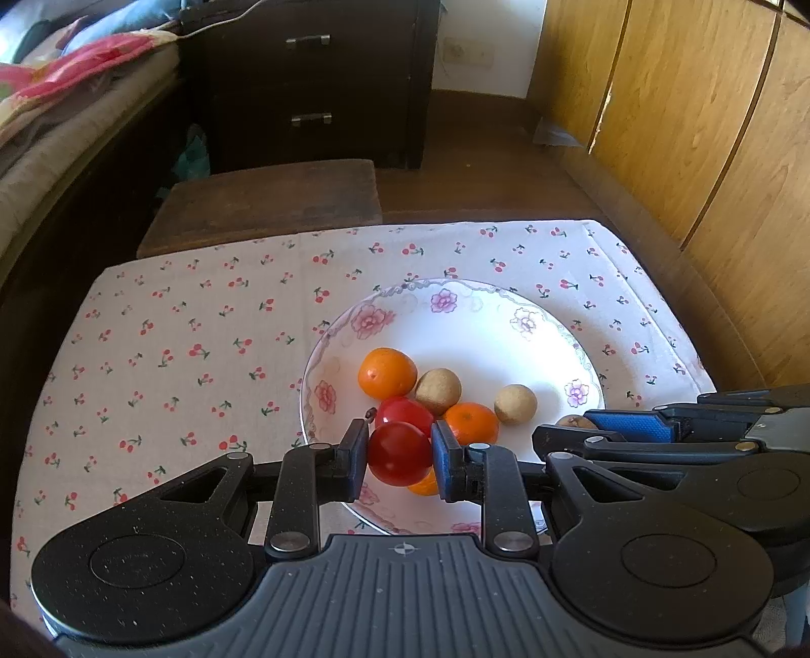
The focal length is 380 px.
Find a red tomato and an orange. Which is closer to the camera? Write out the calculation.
Red tomato: pixel (400, 455), depth: about 13.9 cm
Orange: pixel (386, 373), depth: about 22.6 cm
Comparison: 13.9 < 22.6
Answer: red tomato
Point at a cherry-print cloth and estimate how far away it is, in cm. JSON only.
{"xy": [181, 362], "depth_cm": 26.0}
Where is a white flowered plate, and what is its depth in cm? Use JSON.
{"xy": [496, 339], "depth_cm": 27.3}
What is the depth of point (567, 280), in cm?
33.3
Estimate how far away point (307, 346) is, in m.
0.28
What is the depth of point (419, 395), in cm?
22.9
